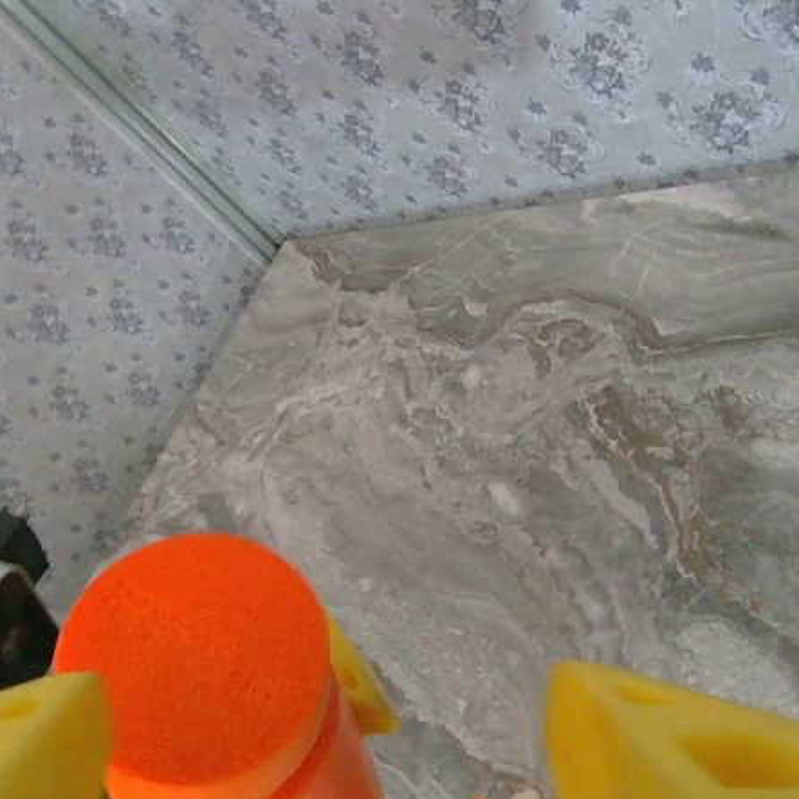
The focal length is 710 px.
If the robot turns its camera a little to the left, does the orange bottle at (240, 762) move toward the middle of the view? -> Yes
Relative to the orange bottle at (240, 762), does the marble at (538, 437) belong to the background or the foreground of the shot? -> The background
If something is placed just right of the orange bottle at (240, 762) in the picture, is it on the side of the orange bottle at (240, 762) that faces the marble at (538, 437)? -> Yes
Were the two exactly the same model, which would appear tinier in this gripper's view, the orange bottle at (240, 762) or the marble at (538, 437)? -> The marble
